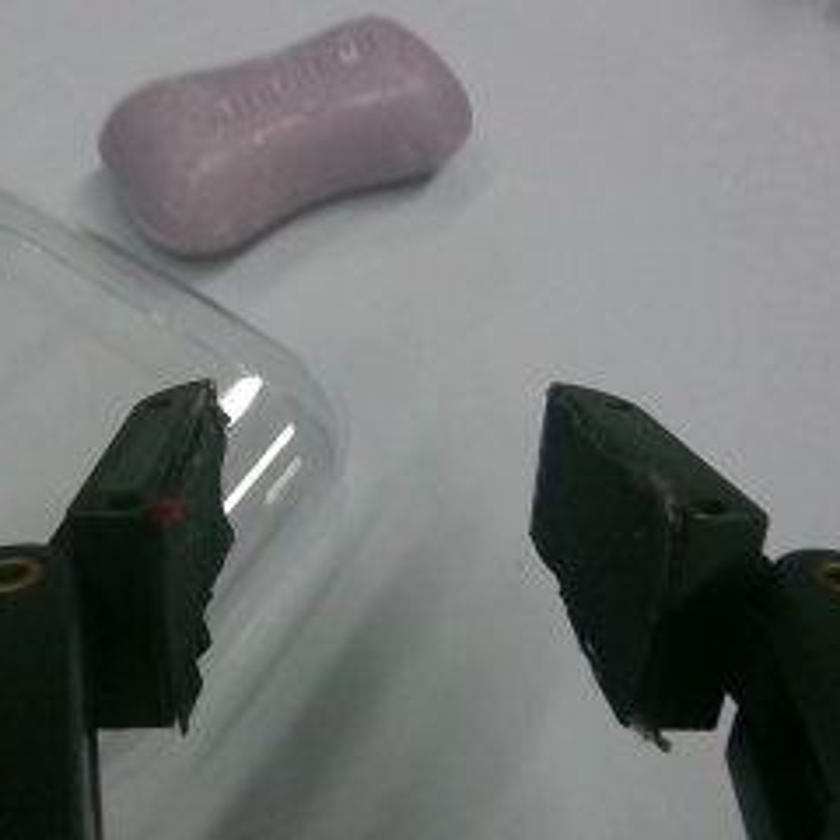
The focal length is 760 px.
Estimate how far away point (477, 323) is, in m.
0.19
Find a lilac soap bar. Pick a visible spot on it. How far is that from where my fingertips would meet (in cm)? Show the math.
Where the fingertips would meet: pixel (376, 470), depth ≈ 11.4 cm
Lilac soap bar: pixel (288, 134), depth ≈ 18.0 cm
Forward = object depth - fingertip depth = 18.0 - 11.4 = 6.6 cm
Right of the fingertips ≈ -1.5 cm
Down from the fingertips ≈ -7.5 cm
Distance = sqrt(forward^2 + right^2 + down^2) = sqrt(6.6^2 + (-1.5)^2 + (-7.5)^2) = 10.1 cm
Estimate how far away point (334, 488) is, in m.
0.17
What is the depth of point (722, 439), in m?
0.17
